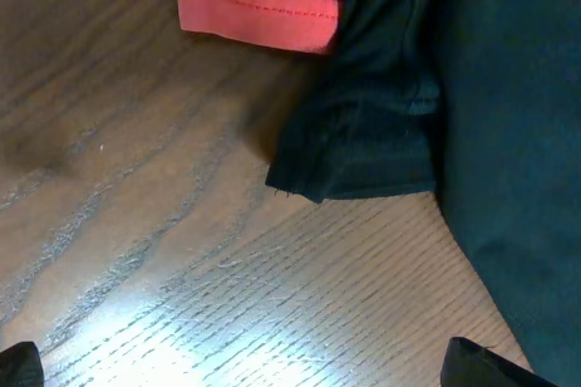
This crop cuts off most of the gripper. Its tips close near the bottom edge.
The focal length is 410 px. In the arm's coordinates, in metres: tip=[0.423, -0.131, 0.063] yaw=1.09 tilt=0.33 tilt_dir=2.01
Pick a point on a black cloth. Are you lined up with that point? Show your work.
Black cloth: at (536, 142)
Going straight down, the gripper lands at: (202, 278)
Gap right in the picture ≈ 0.129 m
Gap up in the picture ≈ 0.056 m
Picture right, in the arm's axes = (cos(yaw), sin(yaw)) = (cos(1.09), sin(1.09)) = (0.462, 0.887)
Picture up, in the arm's axes = (-sin(yaw), cos(yaw)) = (-0.887, 0.462)
Move = gap right × picture right + gap up × picture up = 0.129 × (0.462, 0.887) + 0.056 × (-0.887, 0.462) = (0.010, 0.140) m
Goal = tip + move = (0.423, -0.131) + (0.010, 0.140) = (0.433, 0.009) m
Distance to move = √(0.010² + 0.140²) = 0.140 m
Lined up (within 0.02 m)? 0.140 ≥ 0.02, so no
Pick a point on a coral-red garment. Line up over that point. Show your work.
Coral-red garment: at (282, 24)
Going straight down, the gripper lands at: (202, 278)
Gap right in the picture ≈ 0.027 m
Gap up in the picture ≈ 0.094 m
Picture right, in the arm's axes = (cos(yaw), sin(yaw)) = (cos(1.09), sin(1.09)) = (0.462, 0.887)
Picture up, in the arm's axes = (-sin(yaw), cos(yaw)) = (-0.887, 0.462)
Move = gap right × picture right + gap up × picture up = 0.027 × (0.462, 0.887) + 0.094 × (-0.887, 0.462) = (-0.071, 0.067) m
Goal = tip + move = (0.423, -0.131) + (-0.071, 0.067) = (0.352, -0.064) m
Distance to move = √((-0.071)² + 0.067²) = 0.098 m
Already lined up (within 0.02 m)? 0.098 ≥ 0.02, so no
